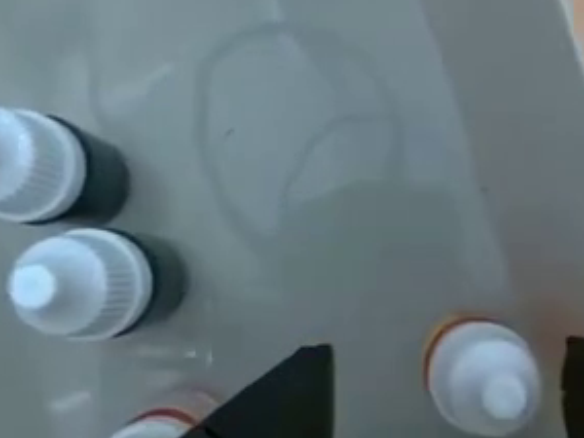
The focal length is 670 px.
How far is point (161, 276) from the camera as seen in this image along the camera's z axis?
12.5 centimetres

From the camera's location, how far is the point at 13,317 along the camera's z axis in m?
0.136

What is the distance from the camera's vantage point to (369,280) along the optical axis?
132 millimetres

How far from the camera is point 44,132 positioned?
107mm

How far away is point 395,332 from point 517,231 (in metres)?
0.031

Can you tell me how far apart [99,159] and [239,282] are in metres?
0.034

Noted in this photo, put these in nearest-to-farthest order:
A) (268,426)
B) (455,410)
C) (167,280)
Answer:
(268,426)
(455,410)
(167,280)

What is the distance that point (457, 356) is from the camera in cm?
10.4

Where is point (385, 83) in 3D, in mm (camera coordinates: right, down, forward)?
(19, -27, 133)

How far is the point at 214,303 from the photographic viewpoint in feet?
0.434

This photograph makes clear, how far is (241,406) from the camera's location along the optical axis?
0.266 ft

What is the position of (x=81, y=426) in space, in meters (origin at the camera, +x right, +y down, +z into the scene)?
(-0.040, 0.040, 0.133)

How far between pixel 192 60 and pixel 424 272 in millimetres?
62

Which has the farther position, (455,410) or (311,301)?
(311,301)

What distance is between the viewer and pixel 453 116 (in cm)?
13.2

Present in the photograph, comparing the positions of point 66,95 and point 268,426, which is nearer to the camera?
point 268,426

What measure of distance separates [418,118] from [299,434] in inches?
2.95

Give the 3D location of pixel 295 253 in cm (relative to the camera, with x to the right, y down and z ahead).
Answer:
(0.1, 0.7, 13.2)

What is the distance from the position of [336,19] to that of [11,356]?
91 mm

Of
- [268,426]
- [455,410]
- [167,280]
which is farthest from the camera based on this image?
[167,280]

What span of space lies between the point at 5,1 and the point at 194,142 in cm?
4.6

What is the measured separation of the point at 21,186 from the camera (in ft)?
0.342
